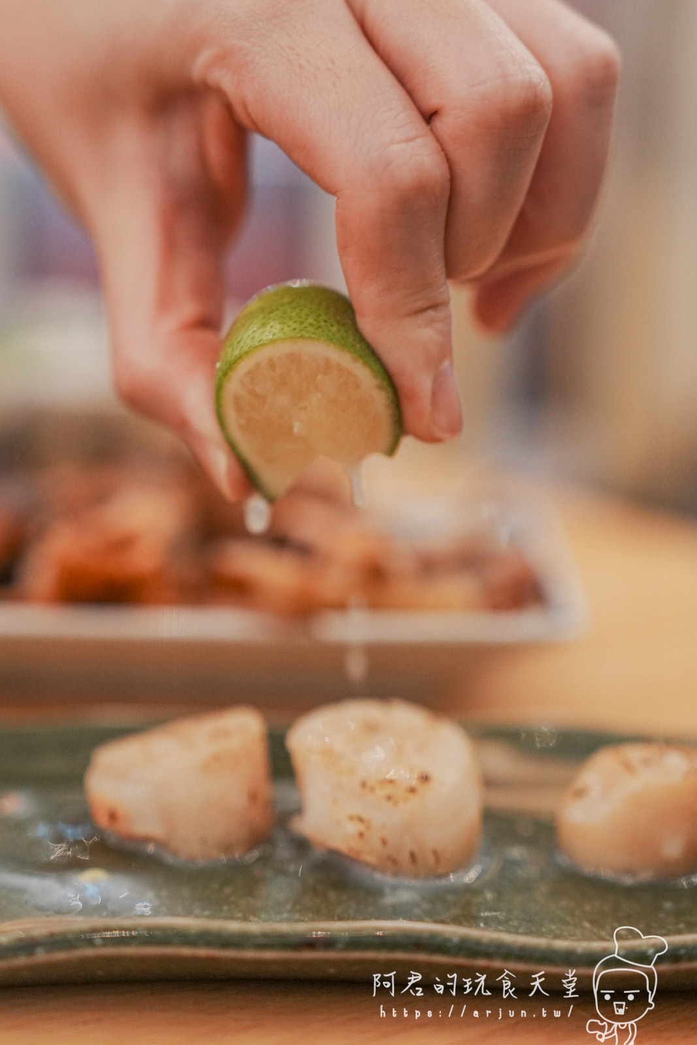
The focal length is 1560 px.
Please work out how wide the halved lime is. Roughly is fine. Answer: Maybe 4 cm.
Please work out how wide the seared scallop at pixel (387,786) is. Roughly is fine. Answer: Maybe 4 cm.
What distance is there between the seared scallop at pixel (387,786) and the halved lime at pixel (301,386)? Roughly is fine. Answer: Roughly 9 cm.
